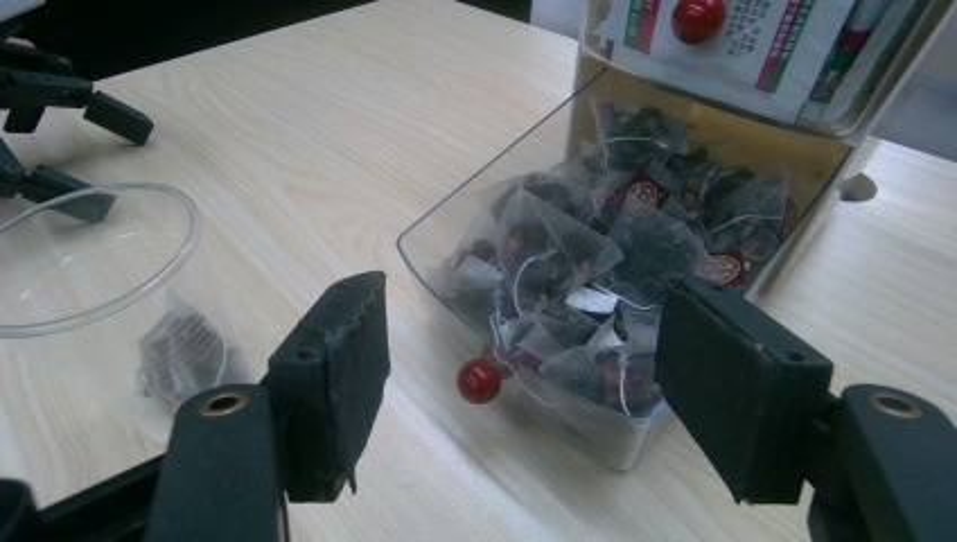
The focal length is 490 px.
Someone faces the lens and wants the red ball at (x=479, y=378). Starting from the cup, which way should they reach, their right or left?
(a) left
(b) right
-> a
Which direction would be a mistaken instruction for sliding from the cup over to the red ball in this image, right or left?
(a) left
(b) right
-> a
